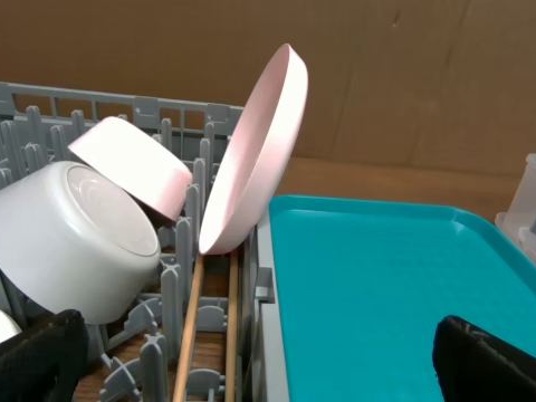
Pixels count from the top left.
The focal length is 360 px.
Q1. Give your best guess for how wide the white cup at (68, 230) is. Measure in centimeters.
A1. 10.2cm

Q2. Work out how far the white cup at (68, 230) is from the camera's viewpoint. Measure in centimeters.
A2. 20.1cm

